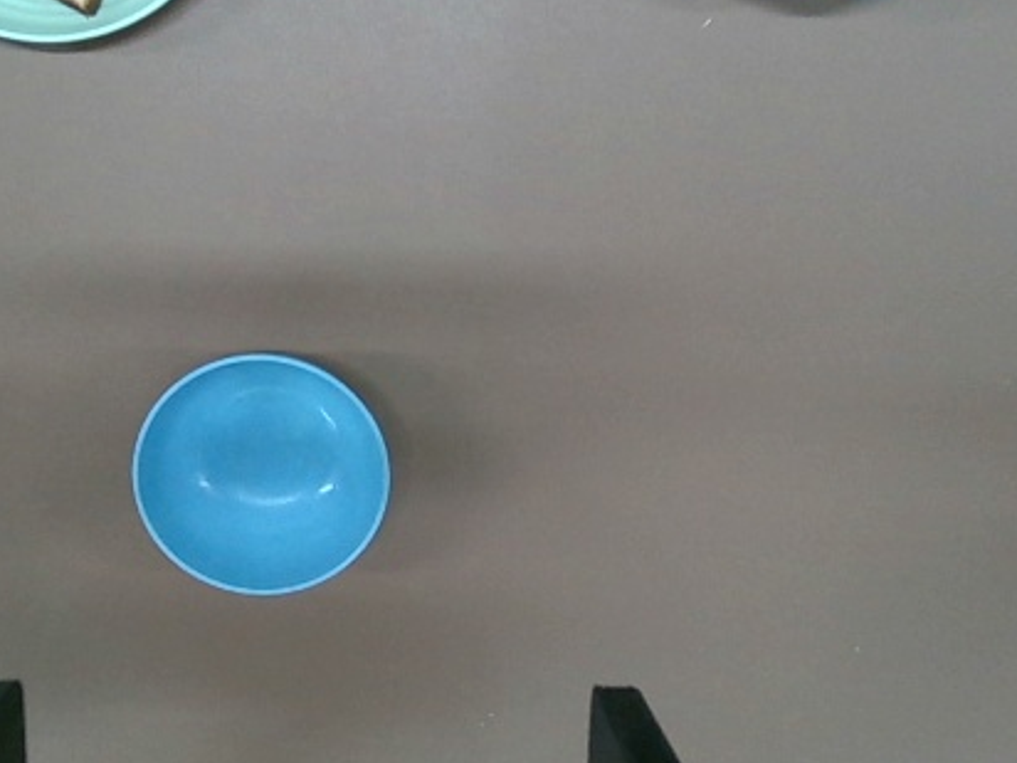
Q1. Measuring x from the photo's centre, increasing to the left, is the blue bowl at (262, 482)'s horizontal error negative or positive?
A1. Positive

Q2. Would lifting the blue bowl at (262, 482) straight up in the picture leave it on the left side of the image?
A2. Yes

